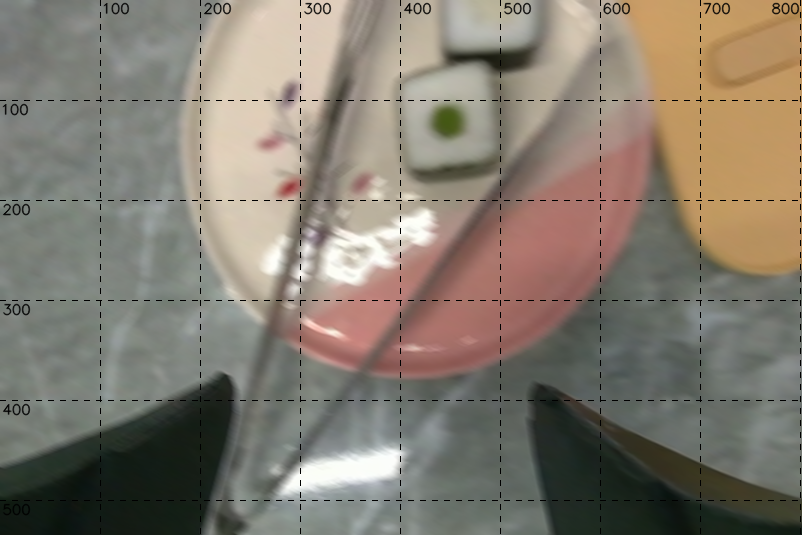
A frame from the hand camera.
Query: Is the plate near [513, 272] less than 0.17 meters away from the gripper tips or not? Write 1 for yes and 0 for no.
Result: 1
